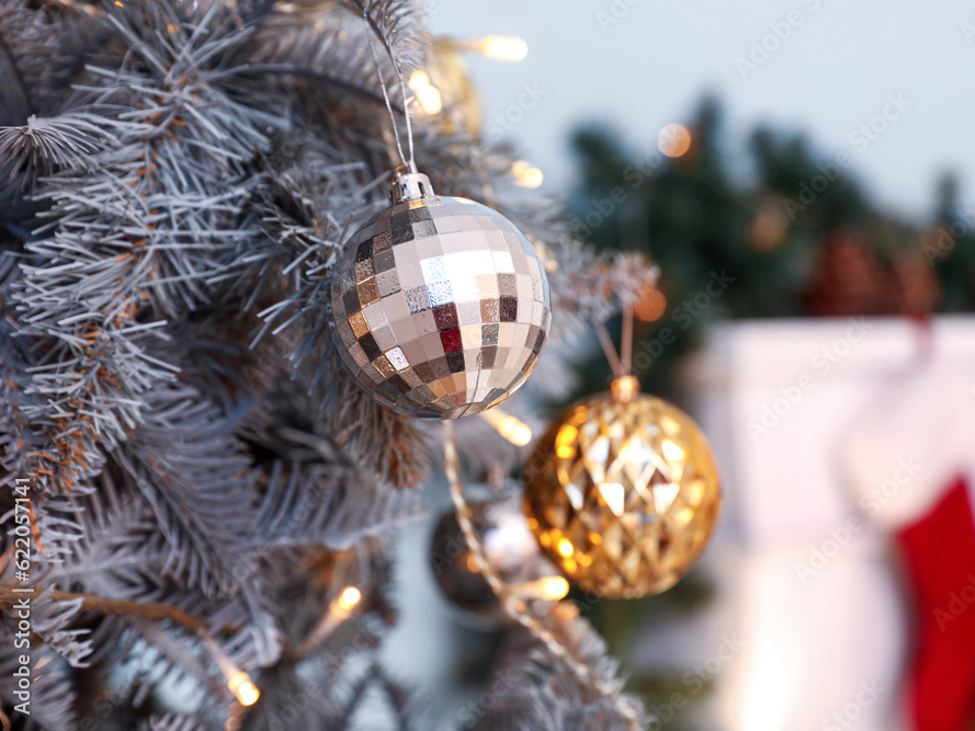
(1) Which lies at a shorter distance from the camera: the gold faceted ball ornament at (622, 492) or the silver mosaic ball ornament at (438, 304)?
Solution: the silver mosaic ball ornament
(2) How wide is the silver mosaic ball ornament at (438, 304), for grasping purposes? Report lengths in inches.
Solution: 2.4 in
(3) How wide does the gold faceted ball ornament at (622, 492) measure? Report lengths in inches.
Solution: 2.7 in
